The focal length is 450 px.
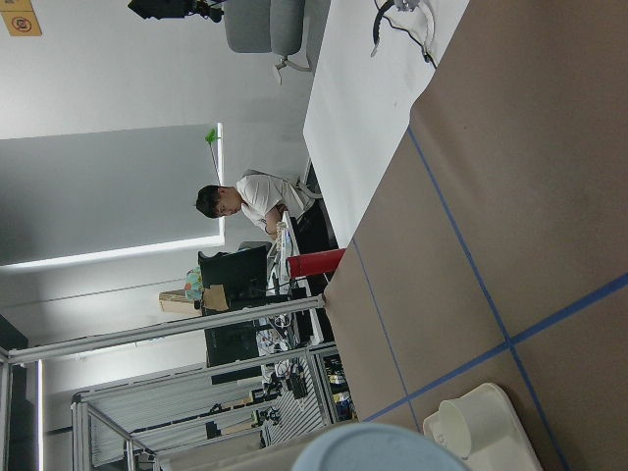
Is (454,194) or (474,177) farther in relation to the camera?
(454,194)

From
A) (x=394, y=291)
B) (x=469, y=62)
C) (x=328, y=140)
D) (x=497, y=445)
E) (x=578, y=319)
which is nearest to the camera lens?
(x=578, y=319)

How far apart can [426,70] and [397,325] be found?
527 mm

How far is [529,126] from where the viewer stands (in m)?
0.532

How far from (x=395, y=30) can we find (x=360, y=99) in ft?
0.819

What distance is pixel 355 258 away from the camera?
1147 millimetres

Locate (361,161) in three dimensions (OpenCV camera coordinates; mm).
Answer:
(131, -205, 1280)

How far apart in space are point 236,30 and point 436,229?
83.67 inches

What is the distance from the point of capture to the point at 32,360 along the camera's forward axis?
1.250m

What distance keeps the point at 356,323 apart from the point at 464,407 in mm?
598

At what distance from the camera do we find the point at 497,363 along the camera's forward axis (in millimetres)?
655

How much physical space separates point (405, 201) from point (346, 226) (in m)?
0.619

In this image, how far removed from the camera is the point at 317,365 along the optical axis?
1.955m

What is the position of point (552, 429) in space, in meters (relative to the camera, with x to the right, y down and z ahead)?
(0.298, 0.245, 0.567)

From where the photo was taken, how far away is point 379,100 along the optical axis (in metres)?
1.127

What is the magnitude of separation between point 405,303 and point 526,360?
33.0 cm

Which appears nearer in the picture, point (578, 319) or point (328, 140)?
point (578, 319)

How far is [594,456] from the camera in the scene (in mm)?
510

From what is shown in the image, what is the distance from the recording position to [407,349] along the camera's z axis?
36.69 inches

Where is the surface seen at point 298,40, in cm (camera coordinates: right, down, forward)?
(-9.3, -110.1, 258.4)

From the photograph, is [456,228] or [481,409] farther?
[456,228]

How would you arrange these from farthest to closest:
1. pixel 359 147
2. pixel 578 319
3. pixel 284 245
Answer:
pixel 284 245
pixel 359 147
pixel 578 319

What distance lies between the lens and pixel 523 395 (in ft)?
2.011
